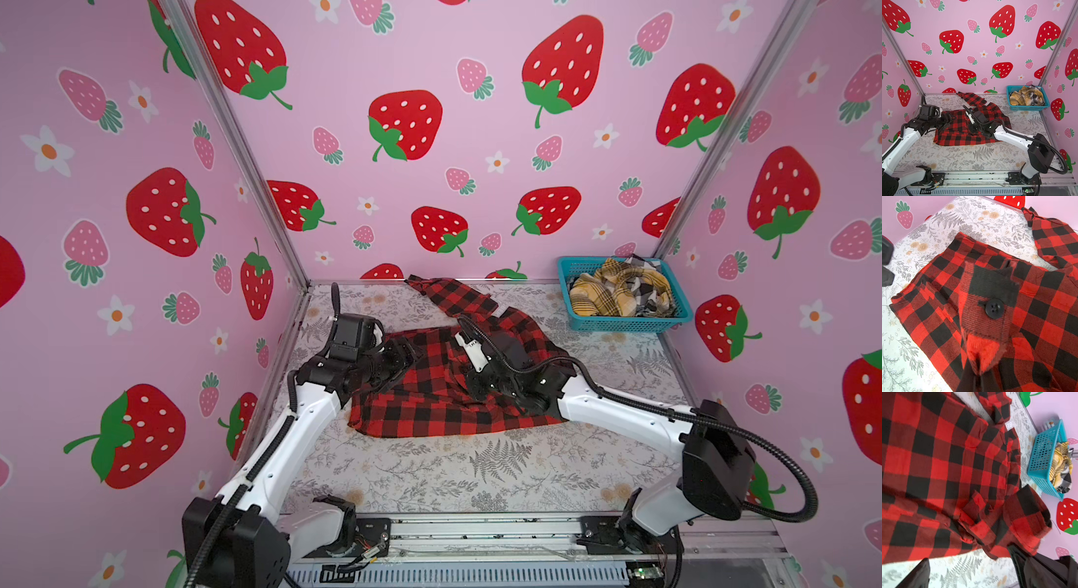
Q1. If you measured straight from the point at (918, 502) to the basket at (1043, 458) with a ruler, what would you get, in inches?
A1. 19.4 in

Q2. what depth is the basket at (1043, 458) at
(in inches)
A2. 20.3 in

Q3. Who's closer to the camera, the point at (887, 392) or the point at (1005, 565)?
A3. The point at (887, 392)

Q4. Is the gap between the camera and the point at (963, 487) smaller than 5.9 in? (yes/no)
A4. No

Q5. In this picture, how far from the camera is the point at (1052, 468), in inches?
A5. 19.6 in

Q6. Is the point at (1072, 417) nearer to the camera than the point at (918, 502), or the other way round?
A6. The point at (918, 502)

Q7. Would the point at (945, 473) be more than 6 in from the camera in this shot? (yes/no)
A7. Yes

